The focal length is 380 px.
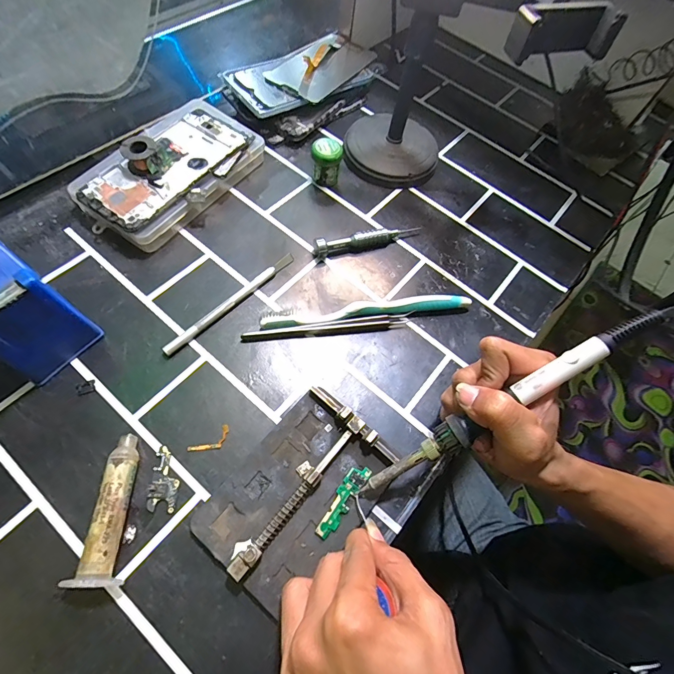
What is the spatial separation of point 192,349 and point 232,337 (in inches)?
1.29

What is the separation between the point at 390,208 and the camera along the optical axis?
0.40 metres

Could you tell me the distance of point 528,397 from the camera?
23.0 centimetres

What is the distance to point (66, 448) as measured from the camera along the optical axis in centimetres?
26.6

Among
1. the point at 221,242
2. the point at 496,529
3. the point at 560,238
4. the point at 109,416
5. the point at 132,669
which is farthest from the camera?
the point at 496,529

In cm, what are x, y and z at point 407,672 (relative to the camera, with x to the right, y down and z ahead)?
(3.1, 14.6, 16.4)

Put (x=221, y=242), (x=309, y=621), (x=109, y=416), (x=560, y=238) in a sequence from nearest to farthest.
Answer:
(x=309, y=621), (x=109, y=416), (x=221, y=242), (x=560, y=238)

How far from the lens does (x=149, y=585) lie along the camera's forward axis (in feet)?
0.77

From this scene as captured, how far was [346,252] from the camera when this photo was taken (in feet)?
1.20

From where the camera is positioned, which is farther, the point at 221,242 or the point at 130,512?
the point at 221,242

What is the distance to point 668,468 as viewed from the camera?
3.735 feet

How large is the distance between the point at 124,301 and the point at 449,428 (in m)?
0.28

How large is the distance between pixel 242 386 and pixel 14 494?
0.16m

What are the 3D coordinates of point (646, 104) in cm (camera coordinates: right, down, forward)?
(39.6, -29.8, 48.4)

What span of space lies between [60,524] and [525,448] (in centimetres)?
29.4

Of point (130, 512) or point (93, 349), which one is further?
point (93, 349)

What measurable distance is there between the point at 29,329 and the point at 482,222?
1.344 ft

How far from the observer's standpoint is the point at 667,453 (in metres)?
1.16

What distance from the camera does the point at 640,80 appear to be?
17.97 inches

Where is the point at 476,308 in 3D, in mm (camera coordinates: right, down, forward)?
(130, -27, 354)

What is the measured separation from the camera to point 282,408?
0.963 ft

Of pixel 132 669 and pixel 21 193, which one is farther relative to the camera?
pixel 21 193

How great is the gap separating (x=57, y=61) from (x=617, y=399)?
1512 mm
